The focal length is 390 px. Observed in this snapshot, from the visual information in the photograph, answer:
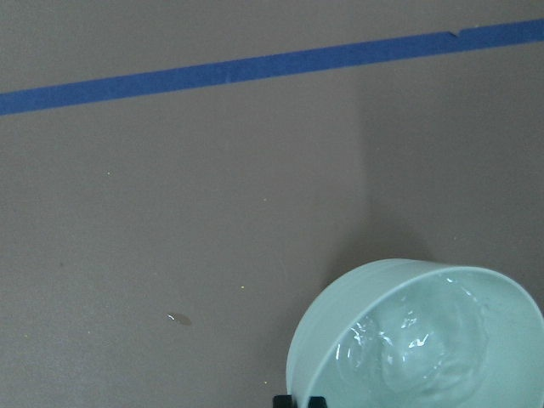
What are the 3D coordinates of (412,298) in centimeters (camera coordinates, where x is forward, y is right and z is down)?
(19.8, 7.1, 4.7)

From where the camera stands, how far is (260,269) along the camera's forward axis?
0.686 feet

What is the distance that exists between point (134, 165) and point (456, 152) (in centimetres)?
16.2

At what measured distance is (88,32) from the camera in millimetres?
185

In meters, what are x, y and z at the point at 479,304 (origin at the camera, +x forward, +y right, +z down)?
(0.197, 0.104, 0.049)

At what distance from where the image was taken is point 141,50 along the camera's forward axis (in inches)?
7.34

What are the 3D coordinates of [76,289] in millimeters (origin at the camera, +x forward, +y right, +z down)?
(209, -104, 44)

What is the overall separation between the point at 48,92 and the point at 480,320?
0.240 metres

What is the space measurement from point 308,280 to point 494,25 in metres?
0.155

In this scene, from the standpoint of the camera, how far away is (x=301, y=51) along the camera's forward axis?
188mm

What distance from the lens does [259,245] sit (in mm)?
206

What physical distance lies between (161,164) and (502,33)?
6.97 inches

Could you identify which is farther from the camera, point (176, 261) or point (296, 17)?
point (176, 261)

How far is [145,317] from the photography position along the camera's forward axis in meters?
0.213

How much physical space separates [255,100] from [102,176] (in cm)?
8.5

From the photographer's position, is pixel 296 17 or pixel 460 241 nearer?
pixel 296 17

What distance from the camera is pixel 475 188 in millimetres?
203

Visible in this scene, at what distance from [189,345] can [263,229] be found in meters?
0.077

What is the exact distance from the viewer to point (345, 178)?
0.658 feet

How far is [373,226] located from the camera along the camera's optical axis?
0.676 ft
